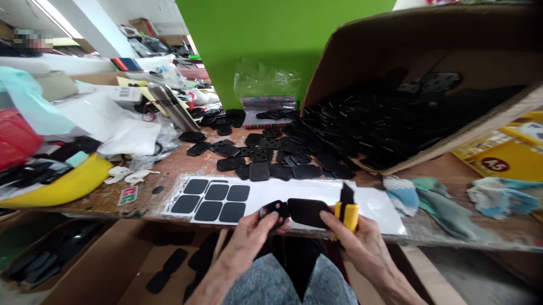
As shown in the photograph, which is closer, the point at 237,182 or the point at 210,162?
the point at 237,182

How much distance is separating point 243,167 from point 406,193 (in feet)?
1.404

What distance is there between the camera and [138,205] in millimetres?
343

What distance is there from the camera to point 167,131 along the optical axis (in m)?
0.535

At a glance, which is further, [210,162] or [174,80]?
[174,80]

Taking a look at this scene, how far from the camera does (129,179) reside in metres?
0.390

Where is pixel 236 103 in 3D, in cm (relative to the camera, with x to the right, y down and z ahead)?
(-17.4, -29.5, 61.0)

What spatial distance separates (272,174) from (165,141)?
0.437m

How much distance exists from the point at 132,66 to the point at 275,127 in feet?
3.410

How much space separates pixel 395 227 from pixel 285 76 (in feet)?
2.219

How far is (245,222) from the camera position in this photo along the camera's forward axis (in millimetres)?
217

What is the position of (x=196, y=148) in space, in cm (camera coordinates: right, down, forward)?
(-29.0, -1.5, 49.7)

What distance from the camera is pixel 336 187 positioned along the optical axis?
0.355 meters

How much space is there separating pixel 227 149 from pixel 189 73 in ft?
3.603

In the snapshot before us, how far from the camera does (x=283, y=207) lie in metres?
0.258

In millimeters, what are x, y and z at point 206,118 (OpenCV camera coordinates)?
(-327, -213, 640)

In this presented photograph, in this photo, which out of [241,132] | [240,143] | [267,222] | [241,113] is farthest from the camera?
[241,113]

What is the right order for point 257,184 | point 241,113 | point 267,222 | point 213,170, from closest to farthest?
point 267,222
point 257,184
point 213,170
point 241,113

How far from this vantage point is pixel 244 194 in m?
0.347

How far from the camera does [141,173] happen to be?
1.344 feet

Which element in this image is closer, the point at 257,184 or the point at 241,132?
the point at 257,184

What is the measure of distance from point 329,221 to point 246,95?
0.628m

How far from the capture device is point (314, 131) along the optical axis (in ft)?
1.560
